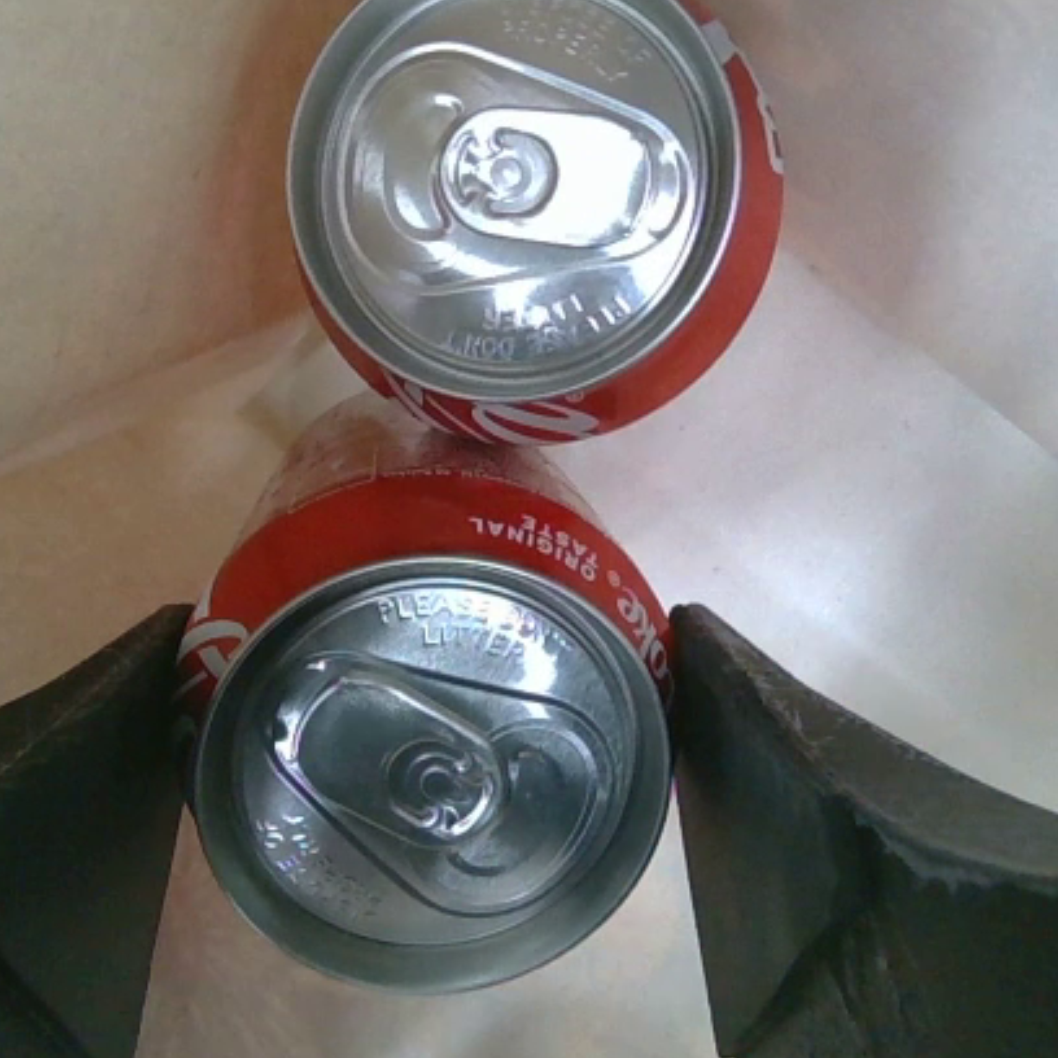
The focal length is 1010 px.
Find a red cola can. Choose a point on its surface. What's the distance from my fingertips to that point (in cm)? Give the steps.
Where the fingertips would meet: pixel (439, 629), depth ≈ 14.8 cm
Red cola can: pixel (538, 159), depth ≈ 11.4 cm
Ahead = object depth - fingertip depth = 11.4 - 14.8 = -3.4 cm
Right of the fingertips ≈ 1.3 cm
Down from the fingertips ≈ -5.9 cm
Distance = sqrt(ahead^2 + right^2 + down^2) = sqrt((-3.4)^2 + 1.3^2 + (-5.9)^2) = 6.9 cm
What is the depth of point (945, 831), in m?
0.071
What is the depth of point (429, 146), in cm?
11.5
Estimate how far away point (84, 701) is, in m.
0.103
